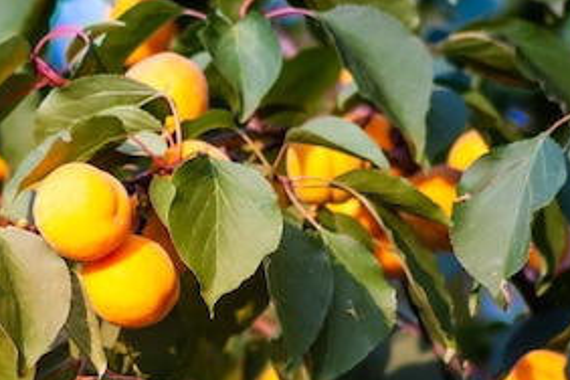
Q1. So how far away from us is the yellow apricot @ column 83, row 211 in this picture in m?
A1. 1.142

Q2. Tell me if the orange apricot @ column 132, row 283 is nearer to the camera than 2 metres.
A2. Yes.

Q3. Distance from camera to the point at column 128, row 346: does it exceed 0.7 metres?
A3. Yes.

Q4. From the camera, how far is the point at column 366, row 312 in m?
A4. 1.254

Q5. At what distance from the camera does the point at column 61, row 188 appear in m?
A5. 1.151

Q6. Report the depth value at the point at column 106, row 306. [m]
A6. 1.170

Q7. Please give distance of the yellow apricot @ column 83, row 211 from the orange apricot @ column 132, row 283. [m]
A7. 0.044

